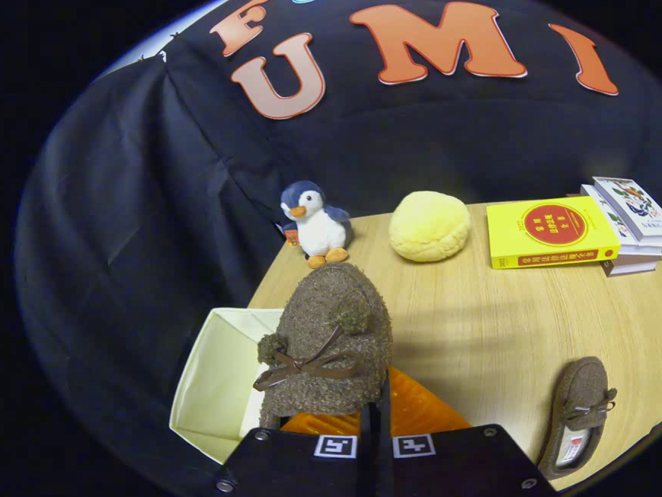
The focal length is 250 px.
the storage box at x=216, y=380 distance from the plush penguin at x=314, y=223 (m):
0.430
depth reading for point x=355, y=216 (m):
0.882
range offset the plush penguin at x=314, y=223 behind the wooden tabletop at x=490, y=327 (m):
0.262
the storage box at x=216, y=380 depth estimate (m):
0.336
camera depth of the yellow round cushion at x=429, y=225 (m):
0.427
